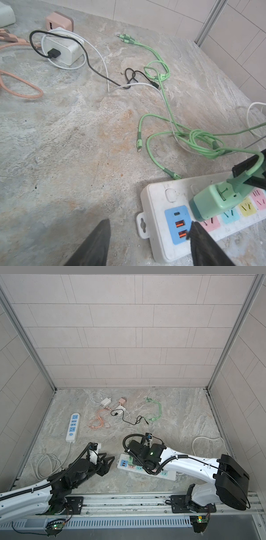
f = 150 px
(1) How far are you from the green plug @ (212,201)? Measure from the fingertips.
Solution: 102 millimetres.
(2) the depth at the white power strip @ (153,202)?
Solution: 176 millimetres.
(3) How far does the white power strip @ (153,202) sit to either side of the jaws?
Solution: 5 millimetres to the right.
